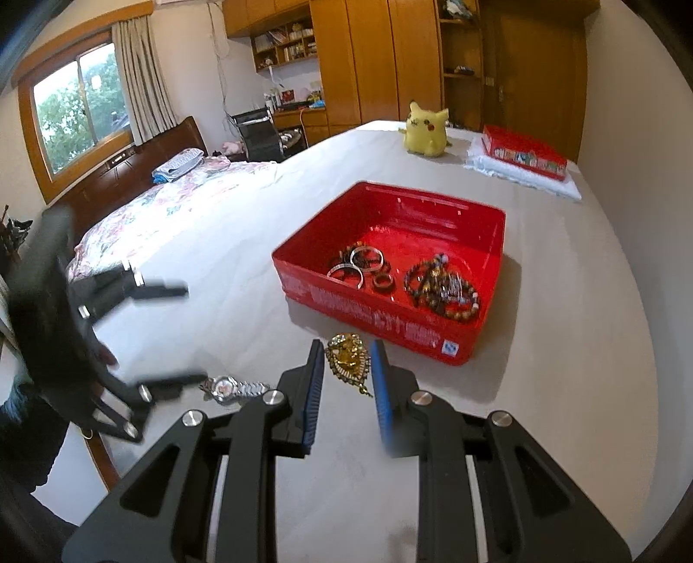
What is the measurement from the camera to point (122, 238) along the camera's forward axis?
4.431 feet

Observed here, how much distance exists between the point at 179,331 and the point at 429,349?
1.084 ft

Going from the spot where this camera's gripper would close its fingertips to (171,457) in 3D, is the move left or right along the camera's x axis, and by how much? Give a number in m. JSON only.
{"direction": "left", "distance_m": 0.050}

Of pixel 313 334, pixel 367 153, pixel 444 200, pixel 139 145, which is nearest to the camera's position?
pixel 313 334

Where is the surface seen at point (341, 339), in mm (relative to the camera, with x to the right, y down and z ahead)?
(-3, 26, 126)

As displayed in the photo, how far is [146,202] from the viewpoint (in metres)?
1.62

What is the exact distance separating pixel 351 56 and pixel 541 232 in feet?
7.39

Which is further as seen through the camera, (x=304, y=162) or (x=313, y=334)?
(x=304, y=162)

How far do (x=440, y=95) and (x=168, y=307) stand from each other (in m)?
2.19

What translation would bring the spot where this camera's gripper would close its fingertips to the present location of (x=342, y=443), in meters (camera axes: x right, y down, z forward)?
(-0.006, 0.107, 0.082)

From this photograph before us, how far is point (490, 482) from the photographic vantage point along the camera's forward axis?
5.0 cm

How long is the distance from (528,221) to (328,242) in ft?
1.27

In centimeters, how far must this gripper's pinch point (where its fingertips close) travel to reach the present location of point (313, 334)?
18.0

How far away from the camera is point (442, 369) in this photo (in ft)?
0.83

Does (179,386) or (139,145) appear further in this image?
(139,145)

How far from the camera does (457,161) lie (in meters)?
0.66

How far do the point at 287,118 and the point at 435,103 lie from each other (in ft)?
5.02

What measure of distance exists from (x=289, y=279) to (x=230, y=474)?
0.907 ft

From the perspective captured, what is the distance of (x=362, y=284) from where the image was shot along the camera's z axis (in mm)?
349

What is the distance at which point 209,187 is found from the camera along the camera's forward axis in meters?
1.69

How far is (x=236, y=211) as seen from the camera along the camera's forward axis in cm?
56.2

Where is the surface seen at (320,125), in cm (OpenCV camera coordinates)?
(-27.6, -158.1, 230.7)

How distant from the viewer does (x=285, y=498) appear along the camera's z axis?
0.17m

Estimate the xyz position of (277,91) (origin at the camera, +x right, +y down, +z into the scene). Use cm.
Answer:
(-89.8, -245.7, 265.1)

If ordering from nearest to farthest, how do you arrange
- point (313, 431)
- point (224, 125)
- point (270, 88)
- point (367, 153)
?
point (313, 431) → point (367, 153) → point (224, 125) → point (270, 88)

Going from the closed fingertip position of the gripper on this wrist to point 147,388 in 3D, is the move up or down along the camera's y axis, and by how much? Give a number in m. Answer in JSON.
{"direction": "down", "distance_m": 0.032}

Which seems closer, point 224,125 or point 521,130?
point 521,130
